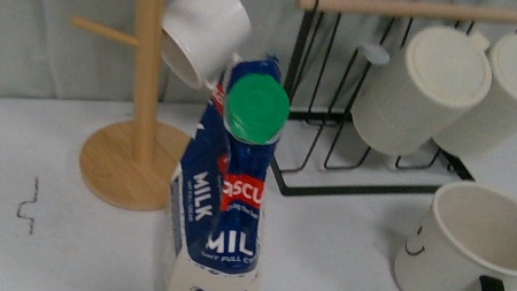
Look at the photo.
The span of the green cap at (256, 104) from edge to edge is 0.030 m.
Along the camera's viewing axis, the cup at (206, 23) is 0.370 m out.
